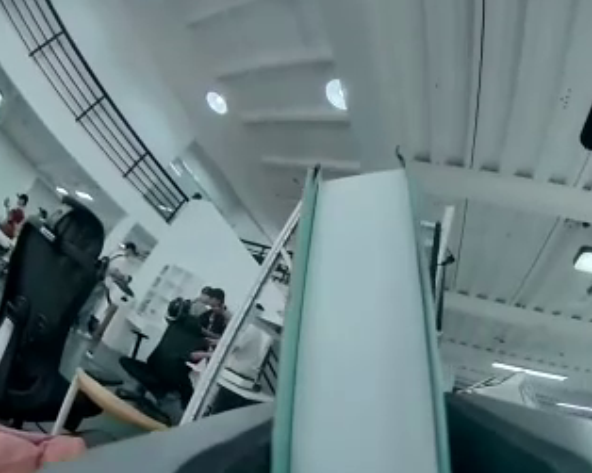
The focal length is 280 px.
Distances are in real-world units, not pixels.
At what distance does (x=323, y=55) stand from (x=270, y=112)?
224.8 cm

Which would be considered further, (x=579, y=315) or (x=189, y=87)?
(x=189, y=87)

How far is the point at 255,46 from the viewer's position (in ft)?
18.430

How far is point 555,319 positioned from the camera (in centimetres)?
243.6

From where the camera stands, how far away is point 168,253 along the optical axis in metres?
6.481

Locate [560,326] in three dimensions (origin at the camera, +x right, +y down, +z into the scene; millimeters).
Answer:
(3144, 1116, 2372)

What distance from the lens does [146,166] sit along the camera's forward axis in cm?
660.6

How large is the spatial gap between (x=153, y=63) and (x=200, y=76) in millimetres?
1221

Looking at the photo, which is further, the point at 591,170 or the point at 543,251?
the point at 543,251

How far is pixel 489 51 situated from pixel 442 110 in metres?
0.466

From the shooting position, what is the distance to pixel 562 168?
1.270 meters

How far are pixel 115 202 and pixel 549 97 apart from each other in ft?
23.826

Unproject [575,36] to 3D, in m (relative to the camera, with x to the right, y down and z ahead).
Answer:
(1.223, -1.003, 0.761)

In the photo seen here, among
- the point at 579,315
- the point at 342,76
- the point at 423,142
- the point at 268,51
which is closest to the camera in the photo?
the point at 342,76

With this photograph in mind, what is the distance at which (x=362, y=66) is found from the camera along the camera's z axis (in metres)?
1.352

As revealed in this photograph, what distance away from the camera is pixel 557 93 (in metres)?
1.010

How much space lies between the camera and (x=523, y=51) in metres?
0.989

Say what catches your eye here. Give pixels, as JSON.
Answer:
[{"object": "book", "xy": [357, 389]}]
